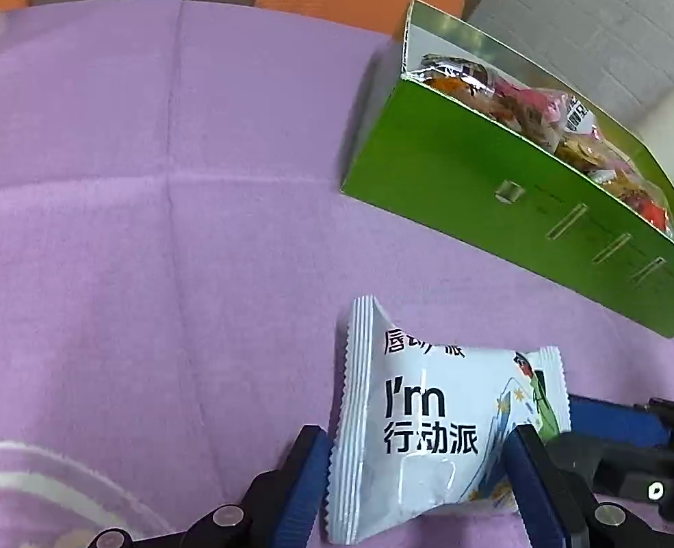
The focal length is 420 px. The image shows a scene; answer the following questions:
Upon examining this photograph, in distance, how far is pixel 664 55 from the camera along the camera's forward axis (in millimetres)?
525

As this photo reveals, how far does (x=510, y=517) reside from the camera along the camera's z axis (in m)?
0.128

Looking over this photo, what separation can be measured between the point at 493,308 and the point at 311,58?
234 millimetres

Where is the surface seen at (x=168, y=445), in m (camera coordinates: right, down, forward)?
(-0.052, 0.048, 0.111)

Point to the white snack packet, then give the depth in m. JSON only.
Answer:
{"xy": [438, 427], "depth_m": 0.111}

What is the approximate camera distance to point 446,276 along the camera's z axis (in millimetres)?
197

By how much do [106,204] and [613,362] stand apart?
0.275 meters

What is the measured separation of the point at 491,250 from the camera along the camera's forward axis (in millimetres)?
220

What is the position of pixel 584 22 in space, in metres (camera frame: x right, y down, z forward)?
(0.486, -0.565, 0.672)

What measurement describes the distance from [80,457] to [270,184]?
0.139m

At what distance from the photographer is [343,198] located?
205 mm

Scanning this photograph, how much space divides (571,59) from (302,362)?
905 millimetres

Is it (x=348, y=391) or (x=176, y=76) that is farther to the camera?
(x=176, y=76)

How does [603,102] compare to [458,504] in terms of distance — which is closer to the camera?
[458,504]

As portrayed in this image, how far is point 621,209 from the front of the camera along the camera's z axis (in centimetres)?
17.8

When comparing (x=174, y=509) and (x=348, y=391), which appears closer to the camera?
(x=174, y=509)

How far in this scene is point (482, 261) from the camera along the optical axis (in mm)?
214

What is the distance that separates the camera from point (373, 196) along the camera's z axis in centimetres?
20.6
